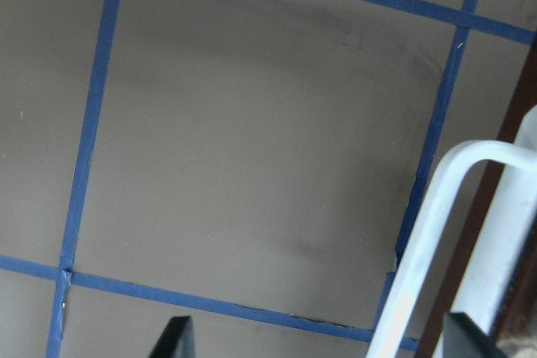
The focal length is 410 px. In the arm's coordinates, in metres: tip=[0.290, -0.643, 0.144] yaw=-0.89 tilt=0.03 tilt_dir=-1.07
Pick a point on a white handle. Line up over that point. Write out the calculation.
White handle: at (533, 155)
Spot straight below the gripper: (295, 232)
Gap right in the image ≈ 0.083 m
Gap up in the image ≈ 0.064 m
Image right, in the arm's axes = (cos(yaw), sin(yaw)) = (cos(-0.89), sin(-0.89)) = (0.629, -0.777)
Image up, in the arm's axes = (-sin(yaw), cos(yaw)) = (0.777, 0.629)
Move = gap right · image right + gap up · image up = 0.083 · (0.629, -0.777) + 0.064 · (0.777, 0.629) = (0.102, -0.024) m
Goal = tip + move = (0.290, -0.643) + (0.102, -0.024) = (0.392, -0.667) m
Length of the move = √(0.102² + (-0.024)²) = 0.105 m
Lined up already (within 0.02 m)? 0.105 ≥ 0.02, so no
